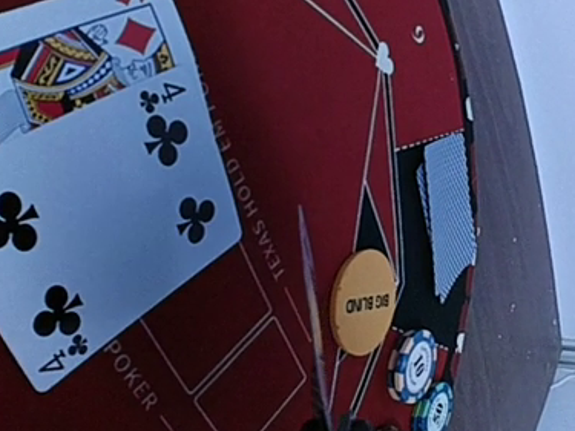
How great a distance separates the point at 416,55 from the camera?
268mm

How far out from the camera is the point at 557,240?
1.728ft

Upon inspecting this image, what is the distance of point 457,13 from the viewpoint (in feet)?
1.035

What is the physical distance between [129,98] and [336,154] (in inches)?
4.00

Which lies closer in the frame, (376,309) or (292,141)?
(292,141)

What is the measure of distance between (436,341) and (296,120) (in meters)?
0.169

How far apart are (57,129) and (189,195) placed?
0.046 m

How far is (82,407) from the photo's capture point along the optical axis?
0.134 meters

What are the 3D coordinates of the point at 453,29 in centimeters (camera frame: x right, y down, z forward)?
(10.5, -11.7, 30.4)

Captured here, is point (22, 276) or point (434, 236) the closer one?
point (22, 276)

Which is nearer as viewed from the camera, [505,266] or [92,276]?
[92,276]

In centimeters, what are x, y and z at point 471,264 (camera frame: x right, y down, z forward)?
(12.0, 3.4, 32.7)

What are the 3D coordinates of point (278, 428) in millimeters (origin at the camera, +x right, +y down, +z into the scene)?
(-5, 84, 195)

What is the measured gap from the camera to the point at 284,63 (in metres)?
0.191

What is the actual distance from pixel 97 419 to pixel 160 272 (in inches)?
1.90

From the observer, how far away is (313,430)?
0.088 metres

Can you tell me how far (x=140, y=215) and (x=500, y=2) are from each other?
37.1 centimetres

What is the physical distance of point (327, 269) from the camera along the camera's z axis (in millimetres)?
215

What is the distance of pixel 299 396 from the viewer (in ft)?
0.668

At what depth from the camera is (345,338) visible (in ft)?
0.719

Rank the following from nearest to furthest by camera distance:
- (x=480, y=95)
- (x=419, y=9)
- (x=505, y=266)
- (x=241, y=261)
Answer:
1. (x=241, y=261)
2. (x=419, y=9)
3. (x=480, y=95)
4. (x=505, y=266)

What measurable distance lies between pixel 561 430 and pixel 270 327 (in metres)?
0.547

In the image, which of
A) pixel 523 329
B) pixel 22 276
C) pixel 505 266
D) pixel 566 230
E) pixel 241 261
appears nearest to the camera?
pixel 22 276
